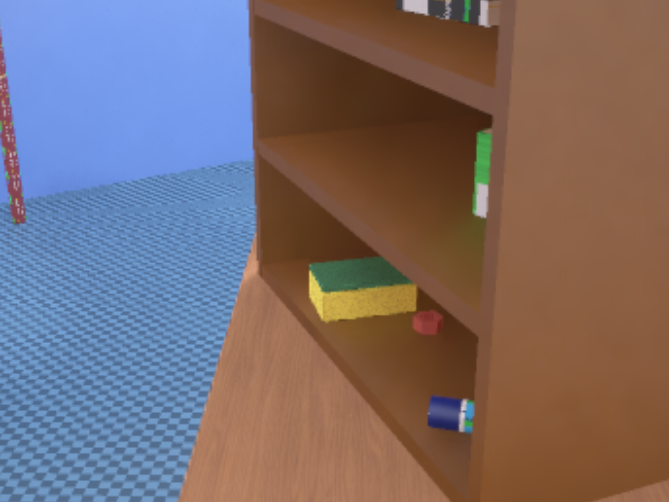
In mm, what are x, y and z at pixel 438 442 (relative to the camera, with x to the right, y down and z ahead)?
(83, 153, 744)

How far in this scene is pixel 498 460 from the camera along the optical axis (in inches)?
25.49

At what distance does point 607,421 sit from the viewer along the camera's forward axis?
67.6 cm

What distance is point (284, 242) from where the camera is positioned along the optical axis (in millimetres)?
1080

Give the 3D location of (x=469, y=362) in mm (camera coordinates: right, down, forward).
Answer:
(126, 104, 865)

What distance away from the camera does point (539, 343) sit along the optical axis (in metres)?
0.624

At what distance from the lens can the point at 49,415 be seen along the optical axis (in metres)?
2.139

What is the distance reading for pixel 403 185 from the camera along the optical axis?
2.855ft

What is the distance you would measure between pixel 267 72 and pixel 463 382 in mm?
398

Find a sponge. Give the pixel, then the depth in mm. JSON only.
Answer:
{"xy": [360, 288], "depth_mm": 939}

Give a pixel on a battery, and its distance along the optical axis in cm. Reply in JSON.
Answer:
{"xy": [450, 413], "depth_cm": 74.7}

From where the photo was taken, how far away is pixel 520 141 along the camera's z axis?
1.838 feet

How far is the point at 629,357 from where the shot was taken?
0.661 meters
